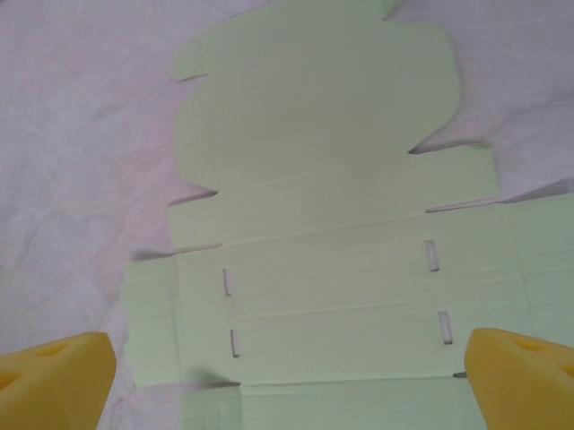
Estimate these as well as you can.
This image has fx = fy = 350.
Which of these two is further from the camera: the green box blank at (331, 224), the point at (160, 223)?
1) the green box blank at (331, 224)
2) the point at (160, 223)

2

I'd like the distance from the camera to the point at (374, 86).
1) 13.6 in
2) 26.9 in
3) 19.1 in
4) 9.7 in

4

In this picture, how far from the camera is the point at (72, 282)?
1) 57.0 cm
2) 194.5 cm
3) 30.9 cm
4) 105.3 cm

3

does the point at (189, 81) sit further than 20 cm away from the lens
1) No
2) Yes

2

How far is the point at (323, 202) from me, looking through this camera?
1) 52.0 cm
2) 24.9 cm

2

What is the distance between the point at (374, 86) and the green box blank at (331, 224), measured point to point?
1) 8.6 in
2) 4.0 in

2

